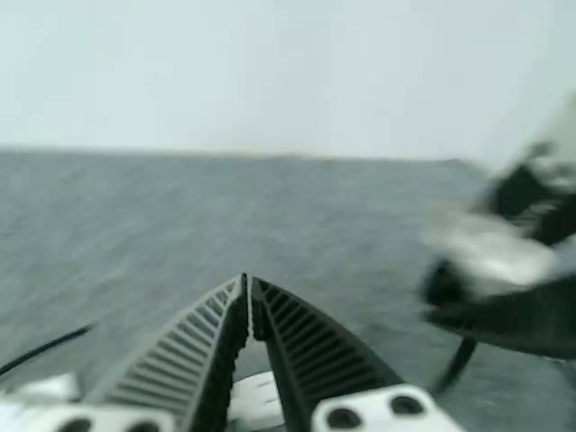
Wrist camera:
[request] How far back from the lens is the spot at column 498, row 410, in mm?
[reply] 310
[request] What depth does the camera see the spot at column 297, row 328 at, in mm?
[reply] 96
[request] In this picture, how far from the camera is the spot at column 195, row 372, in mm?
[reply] 83
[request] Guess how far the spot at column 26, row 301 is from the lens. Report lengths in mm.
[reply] 278
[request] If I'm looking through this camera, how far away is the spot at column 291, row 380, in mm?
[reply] 80
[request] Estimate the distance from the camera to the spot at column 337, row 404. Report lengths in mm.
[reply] 70
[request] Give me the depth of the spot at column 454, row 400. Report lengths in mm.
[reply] 298
